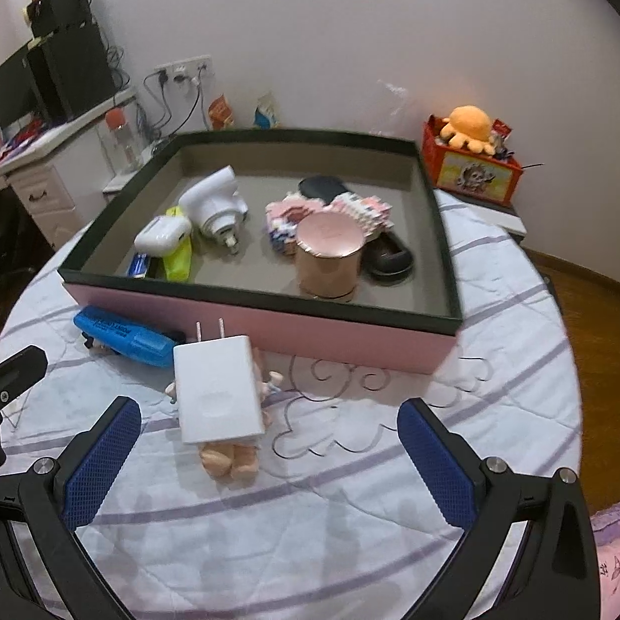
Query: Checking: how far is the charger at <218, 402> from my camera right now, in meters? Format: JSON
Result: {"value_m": 0.136}
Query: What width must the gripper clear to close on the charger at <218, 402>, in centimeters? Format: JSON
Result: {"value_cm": 3.9}
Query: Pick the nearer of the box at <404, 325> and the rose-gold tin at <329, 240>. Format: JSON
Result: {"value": "box"}
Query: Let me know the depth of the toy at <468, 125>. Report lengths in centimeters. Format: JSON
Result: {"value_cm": 65.0}
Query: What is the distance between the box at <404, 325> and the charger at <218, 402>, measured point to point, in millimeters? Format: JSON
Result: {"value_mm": 102}
